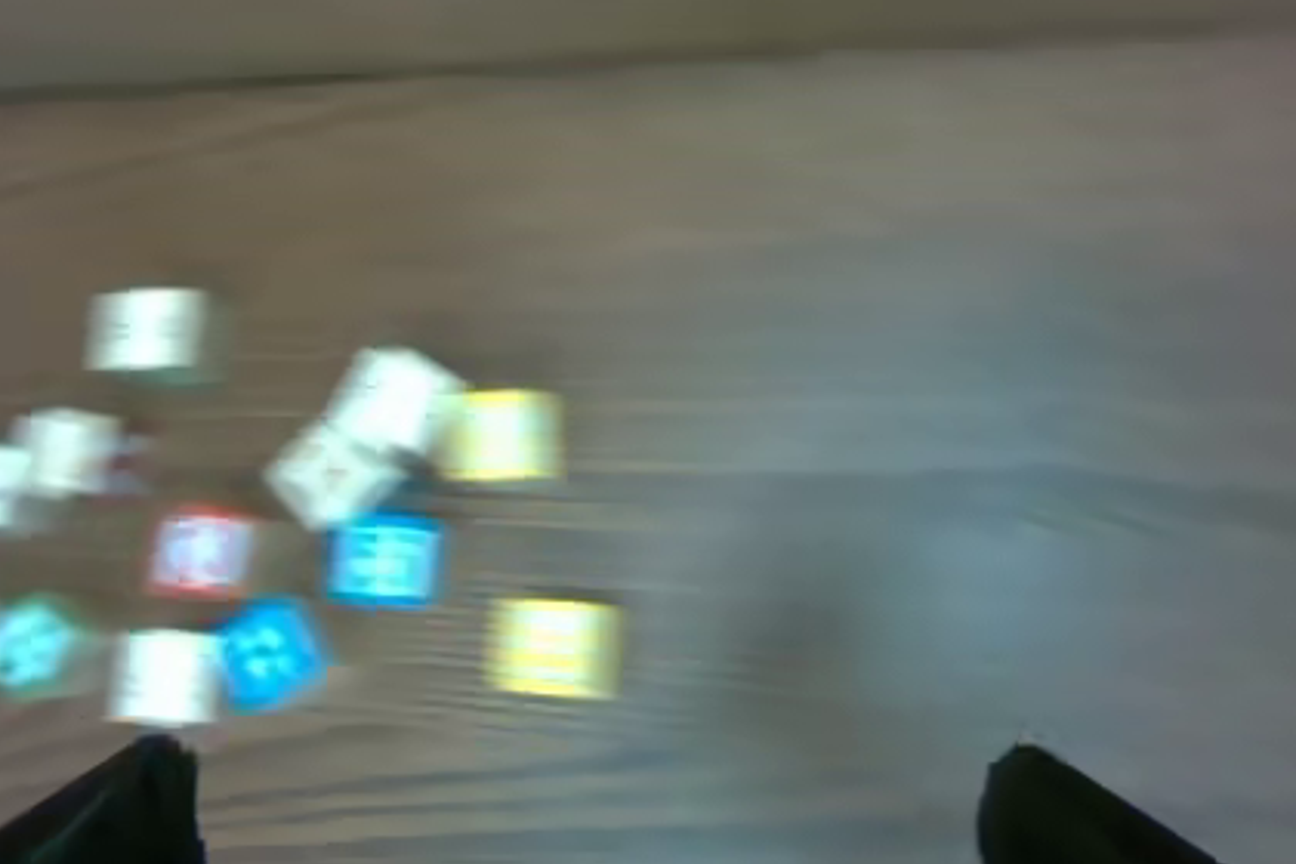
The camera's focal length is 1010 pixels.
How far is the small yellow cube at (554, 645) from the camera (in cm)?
31.6
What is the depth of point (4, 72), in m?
0.452
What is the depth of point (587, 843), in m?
0.338
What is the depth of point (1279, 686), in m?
0.302
